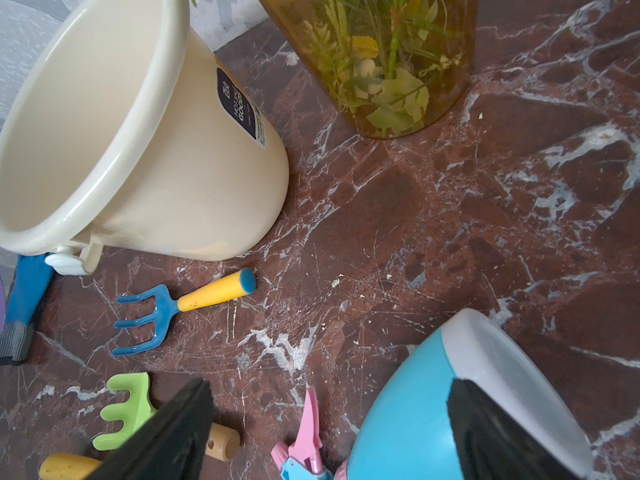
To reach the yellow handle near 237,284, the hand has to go left.
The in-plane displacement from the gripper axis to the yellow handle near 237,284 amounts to 97 mm to the left and 95 mm down.
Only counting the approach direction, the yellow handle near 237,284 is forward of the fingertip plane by 179 mm.
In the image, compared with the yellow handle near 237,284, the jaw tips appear lower.
